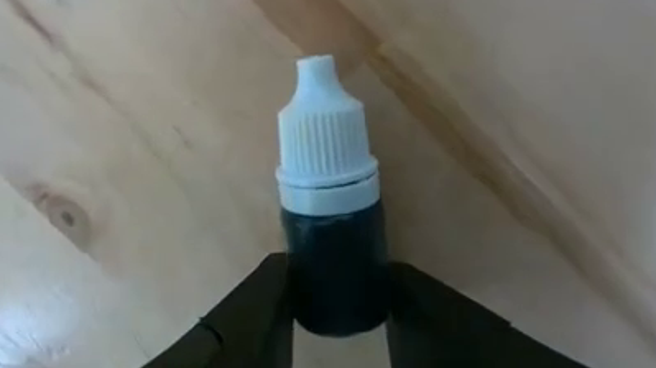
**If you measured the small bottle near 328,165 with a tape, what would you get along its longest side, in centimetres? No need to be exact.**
Probably 5 cm.

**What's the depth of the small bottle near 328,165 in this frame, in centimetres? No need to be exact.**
Estimated at 8 cm.

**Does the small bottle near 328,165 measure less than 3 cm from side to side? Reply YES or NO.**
YES.

